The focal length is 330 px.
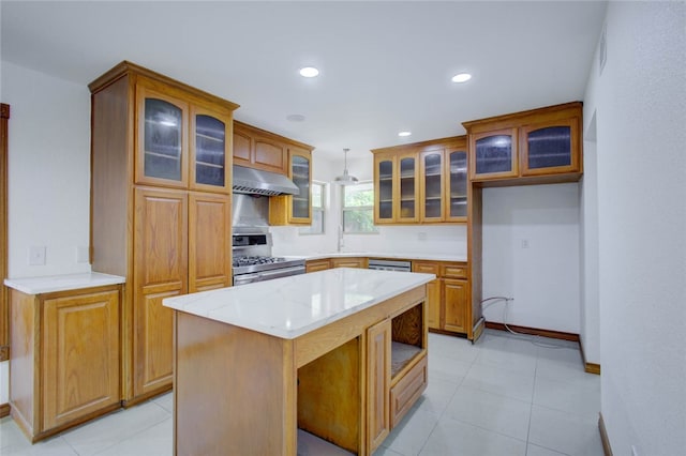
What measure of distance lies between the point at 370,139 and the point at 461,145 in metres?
1.16

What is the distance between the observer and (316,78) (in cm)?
261

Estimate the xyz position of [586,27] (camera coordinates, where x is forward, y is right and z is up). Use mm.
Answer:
(1957, 1462, 1205)

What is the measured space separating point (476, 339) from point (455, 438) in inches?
76.5

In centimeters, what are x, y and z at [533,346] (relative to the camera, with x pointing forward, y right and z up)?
(360, 210, -131)

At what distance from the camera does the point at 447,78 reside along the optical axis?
2.62m

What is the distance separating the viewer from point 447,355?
132 inches

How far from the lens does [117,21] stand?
1888 mm

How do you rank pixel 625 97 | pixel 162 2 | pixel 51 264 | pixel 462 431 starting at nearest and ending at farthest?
pixel 625 97, pixel 162 2, pixel 462 431, pixel 51 264

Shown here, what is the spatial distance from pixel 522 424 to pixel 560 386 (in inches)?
30.5

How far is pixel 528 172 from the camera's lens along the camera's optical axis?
3375 mm

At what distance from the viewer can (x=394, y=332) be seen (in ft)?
8.54

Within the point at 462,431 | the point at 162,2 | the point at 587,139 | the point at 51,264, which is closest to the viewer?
the point at 162,2

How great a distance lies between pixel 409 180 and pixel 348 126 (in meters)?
1.25

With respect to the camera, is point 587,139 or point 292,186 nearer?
point 587,139

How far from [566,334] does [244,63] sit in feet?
14.1

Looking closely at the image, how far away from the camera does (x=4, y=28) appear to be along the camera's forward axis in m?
1.93

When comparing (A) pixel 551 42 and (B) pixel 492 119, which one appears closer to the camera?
(A) pixel 551 42

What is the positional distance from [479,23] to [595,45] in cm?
88

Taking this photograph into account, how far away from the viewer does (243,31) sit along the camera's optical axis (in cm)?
200

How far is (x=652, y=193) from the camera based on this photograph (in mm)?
1102

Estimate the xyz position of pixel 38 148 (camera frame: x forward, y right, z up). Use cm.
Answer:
(243, -227, 59)

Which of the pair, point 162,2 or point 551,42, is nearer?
point 162,2
